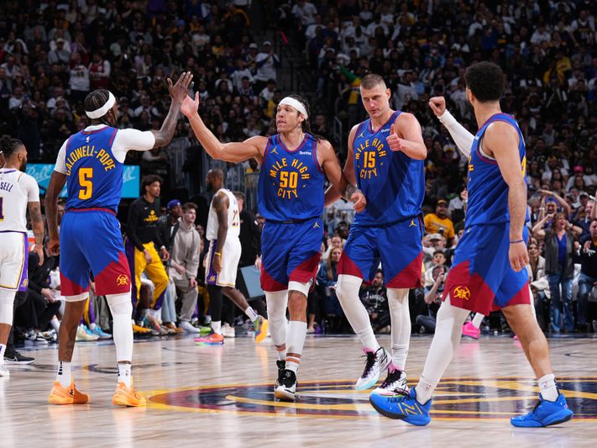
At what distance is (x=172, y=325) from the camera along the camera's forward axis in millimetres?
28393

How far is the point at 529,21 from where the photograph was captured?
43.8 metres

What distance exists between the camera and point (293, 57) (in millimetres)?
44875

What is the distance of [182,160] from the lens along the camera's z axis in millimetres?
34753

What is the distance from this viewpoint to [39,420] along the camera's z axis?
11299 mm

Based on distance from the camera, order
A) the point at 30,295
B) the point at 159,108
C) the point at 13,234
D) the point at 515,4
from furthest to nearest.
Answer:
1. the point at 515,4
2. the point at 159,108
3. the point at 30,295
4. the point at 13,234

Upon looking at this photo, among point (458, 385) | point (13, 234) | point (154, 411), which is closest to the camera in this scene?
point (154, 411)

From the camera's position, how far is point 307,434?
984 cm

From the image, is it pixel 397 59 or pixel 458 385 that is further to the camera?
pixel 397 59

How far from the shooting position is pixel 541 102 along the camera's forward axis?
131ft

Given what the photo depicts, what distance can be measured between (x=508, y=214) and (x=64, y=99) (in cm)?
2579

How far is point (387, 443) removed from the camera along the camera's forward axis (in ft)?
30.7

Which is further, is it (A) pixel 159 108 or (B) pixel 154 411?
(A) pixel 159 108

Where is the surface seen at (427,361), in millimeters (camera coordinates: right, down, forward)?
(702, 743, 10624)

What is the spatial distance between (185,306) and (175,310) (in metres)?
1.21

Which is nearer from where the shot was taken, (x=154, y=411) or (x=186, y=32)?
(x=154, y=411)

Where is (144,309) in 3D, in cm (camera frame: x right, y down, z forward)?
(-219, 122, 2778)

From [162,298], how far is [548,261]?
5.55 m

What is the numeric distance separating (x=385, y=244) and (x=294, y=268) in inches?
25.4

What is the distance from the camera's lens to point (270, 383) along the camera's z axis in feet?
48.8

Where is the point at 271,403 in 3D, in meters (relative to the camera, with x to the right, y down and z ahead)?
(-0.17, 1.14, 12.42)

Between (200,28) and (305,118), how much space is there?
28.4 meters

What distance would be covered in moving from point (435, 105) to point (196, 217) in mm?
20749
